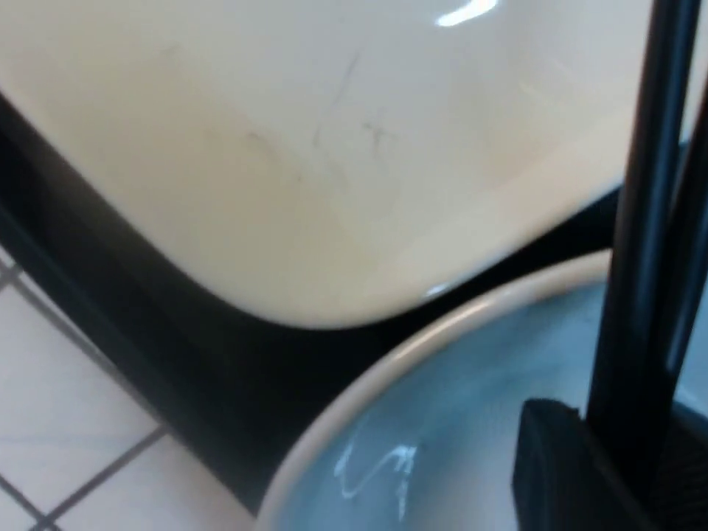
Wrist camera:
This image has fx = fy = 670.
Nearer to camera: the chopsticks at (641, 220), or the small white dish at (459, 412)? chopsticks
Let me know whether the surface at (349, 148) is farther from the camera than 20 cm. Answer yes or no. no
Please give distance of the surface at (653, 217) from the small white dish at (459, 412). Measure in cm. 7
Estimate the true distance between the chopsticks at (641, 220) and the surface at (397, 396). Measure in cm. 6
